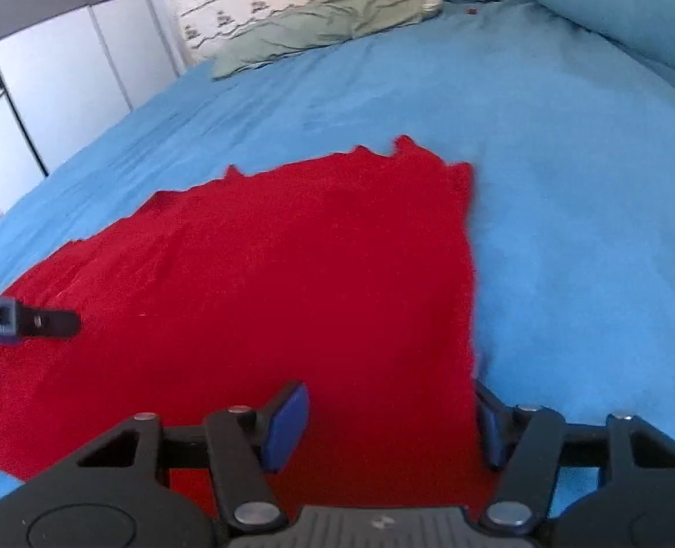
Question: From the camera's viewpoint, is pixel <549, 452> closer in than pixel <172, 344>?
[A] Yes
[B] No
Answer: [A]

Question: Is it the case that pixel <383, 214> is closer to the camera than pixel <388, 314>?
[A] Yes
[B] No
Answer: [B]

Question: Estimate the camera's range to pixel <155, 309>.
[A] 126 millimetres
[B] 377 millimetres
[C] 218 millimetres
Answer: [C]

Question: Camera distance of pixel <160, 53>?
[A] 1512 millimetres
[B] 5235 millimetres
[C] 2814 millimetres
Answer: [A]

